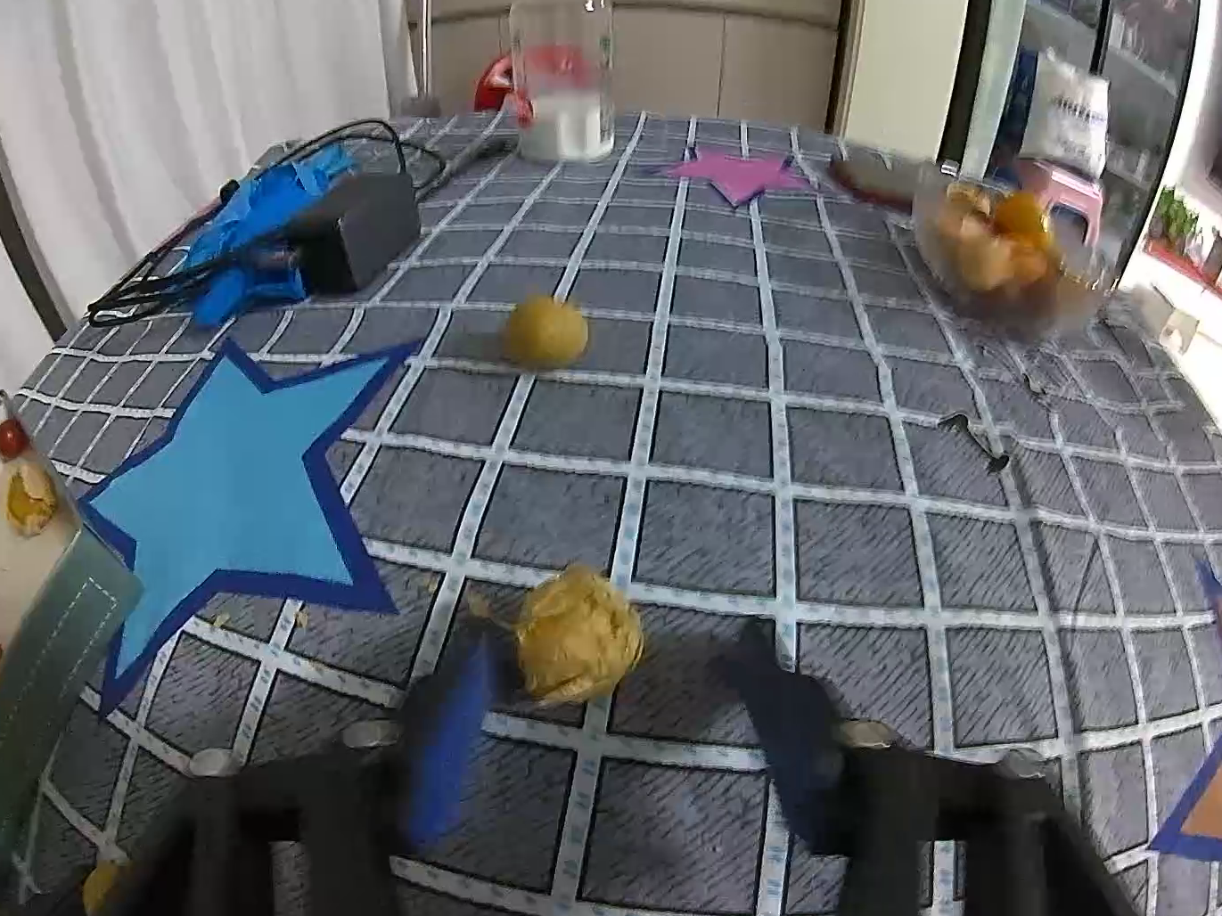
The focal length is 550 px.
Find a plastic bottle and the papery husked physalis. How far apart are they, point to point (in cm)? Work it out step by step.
Plastic bottle: at (562, 86), depth ≈ 28.7 cm
Papery husked physalis: at (580, 634), depth ≈ 10.6 cm
Offset across the image ≈ 28.9 cm
Depth offset = 28.7 − 10.6 = 18.1 cm
Total distance = √(offset across the image² + depth offset²) = √(28.9² + 18.1²) = 34.1 cm
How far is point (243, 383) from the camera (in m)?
0.188
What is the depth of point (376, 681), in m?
0.118
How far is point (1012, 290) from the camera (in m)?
0.201
